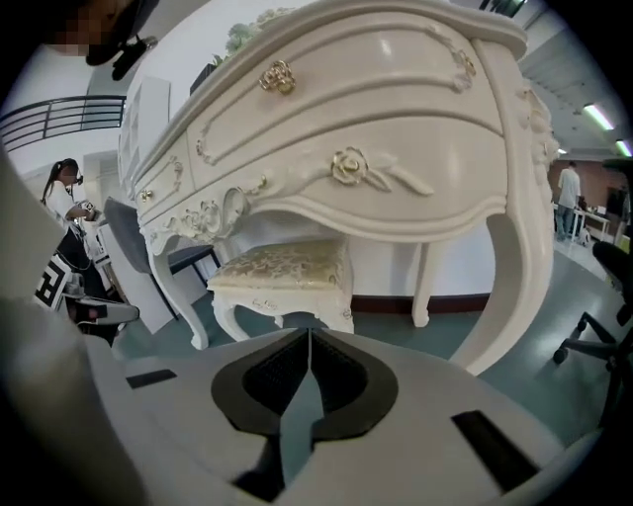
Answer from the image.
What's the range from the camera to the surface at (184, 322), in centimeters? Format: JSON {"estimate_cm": 75.6}
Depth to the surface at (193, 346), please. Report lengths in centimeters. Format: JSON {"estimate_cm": 58.6}
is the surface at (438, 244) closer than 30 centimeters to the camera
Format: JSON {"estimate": false}
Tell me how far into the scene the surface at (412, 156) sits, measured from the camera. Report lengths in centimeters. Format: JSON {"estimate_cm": 8.2}
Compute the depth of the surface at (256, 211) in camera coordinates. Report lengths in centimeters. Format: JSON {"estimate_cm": 16.7}
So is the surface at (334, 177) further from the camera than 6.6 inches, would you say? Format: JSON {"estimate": false}
